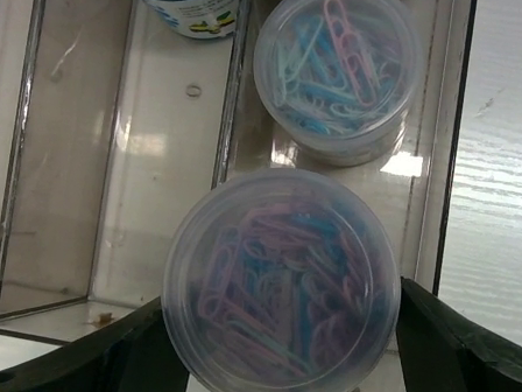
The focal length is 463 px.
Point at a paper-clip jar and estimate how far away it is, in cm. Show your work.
Position in the image: (281, 290)
Opposite edges: (165, 275), (399, 307)
Span in the image = sqrt((399 - 165)^2 + (307 - 275)^2) = 236 px
Real span ≈ 5.9 cm
Distance = focal length * real span / span in the image = 463 * 5.9 / 236 = 11.6 cm
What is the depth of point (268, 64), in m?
0.169
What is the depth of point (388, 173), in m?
0.210
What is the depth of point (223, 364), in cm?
11.4
